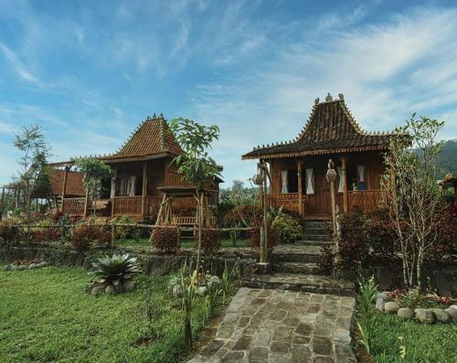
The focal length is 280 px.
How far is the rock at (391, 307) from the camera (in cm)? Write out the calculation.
Opposite edges: (383, 307), (399, 307)
True size ≈ 26.2 cm
Apparent size = 399 - 383 = 16 px
Distance = focal length * true size / apparent size = 280 * 26.2 / 16 = 458.5 cm
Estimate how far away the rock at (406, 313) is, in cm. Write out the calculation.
Opposite edges: (396, 313), (413, 313)
True size ≈ 26.5 cm
Apparent size = 413 - 396 = 17 px
Distance = focal length * true size / apparent size = 280 * 26.5 / 17 = 436.5 cm
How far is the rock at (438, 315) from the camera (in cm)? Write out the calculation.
Opposite edges: (429, 308), (450, 319)
True size ≈ 36.9 cm
Apparent size = sqrt((450 - 429)^2 + (319 - 308)^2) = 24 px
Distance = focal length * true size / apparent size = 280 * 36.9 / 24 = 430.5 cm
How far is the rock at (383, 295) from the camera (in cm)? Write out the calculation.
Opposite edges: (375, 296), (388, 296)
True size ≈ 24.8 cm
Apparent size = 388 - 375 = 13 px
Distance = focal length * true size / apparent size = 280 * 24.8 / 13 = 534.2 cm
